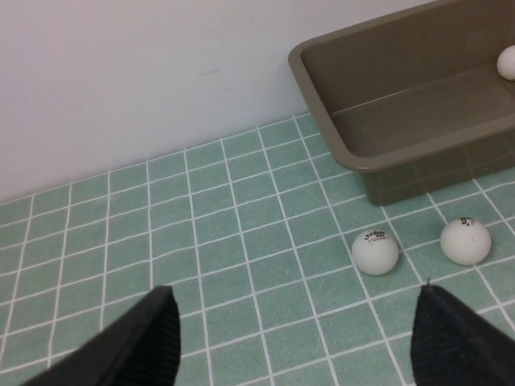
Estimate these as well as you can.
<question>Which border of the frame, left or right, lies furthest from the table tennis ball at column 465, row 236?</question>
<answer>Left.</answer>
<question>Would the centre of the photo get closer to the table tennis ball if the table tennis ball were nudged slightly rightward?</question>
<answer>No.</answer>
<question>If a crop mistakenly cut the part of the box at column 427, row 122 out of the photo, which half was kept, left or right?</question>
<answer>Left.</answer>
